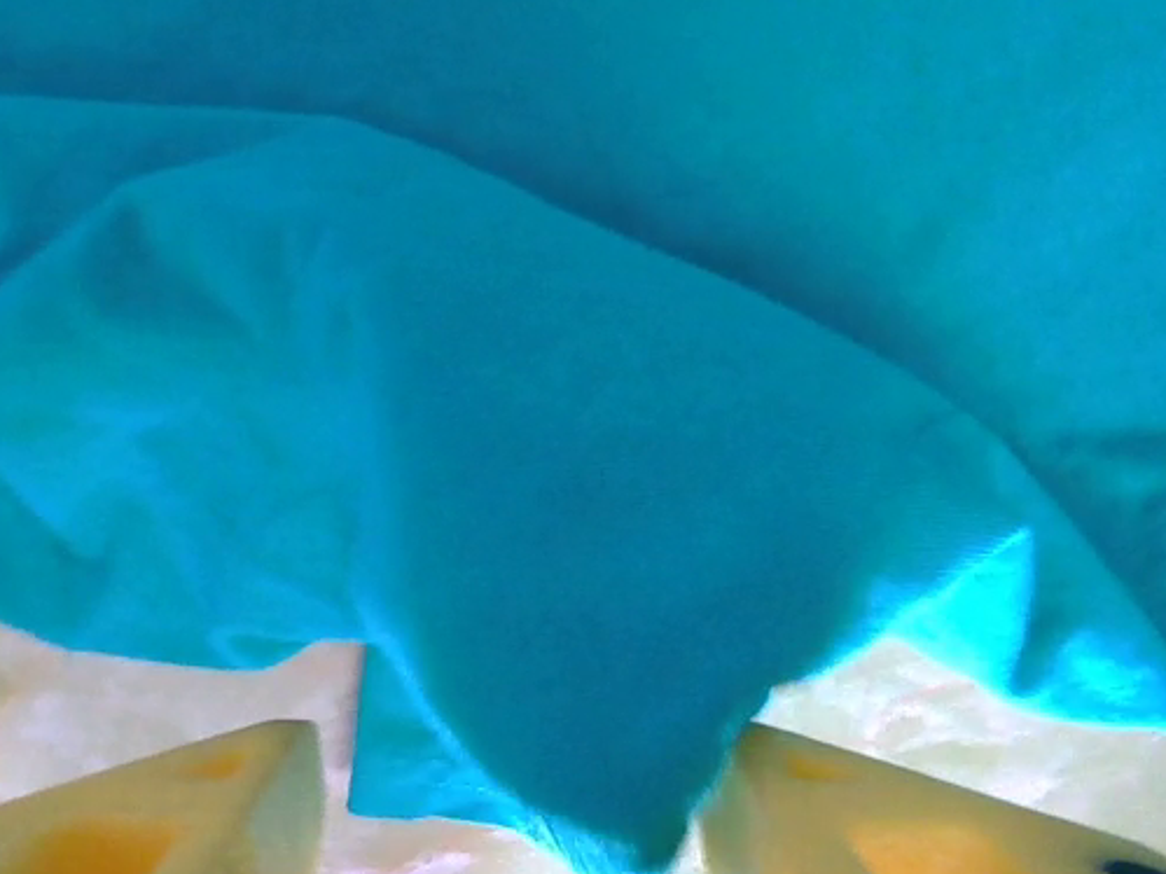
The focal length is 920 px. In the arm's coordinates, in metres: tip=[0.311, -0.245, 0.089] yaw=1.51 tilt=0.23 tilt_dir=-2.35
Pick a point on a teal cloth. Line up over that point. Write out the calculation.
Teal cloth: at (522, 377)
Spot straight below the gripper: (582, 459)
Gap right in the picture ~ -0.005 m
Gap up in the picture ~ 0.024 m
Picture right, in the arm's axes = (cos(yaw), sin(yaw)) = (cos(1.51), sin(1.51)) = (0.061, 0.998)
Picture up, in the arm's axes = (-sin(yaw), cos(yaw)) = (-0.998, 0.061)
Move = gap right * picture right + gap up * picture up = -0.005 * (0.061, 0.998) + 0.024 * (-0.998, 0.061) = (-0.024, -0.004) m
Goal = tip + move = (0.311, -0.245) + (-0.024, -0.004) = (0.287, -0.249) m
Length of the move = sqrt((-0.024)**2 + (-0.004)**2) = 0.024 m
Already lined up (within 0.02 m)? 0.024 >= 0.02, so no
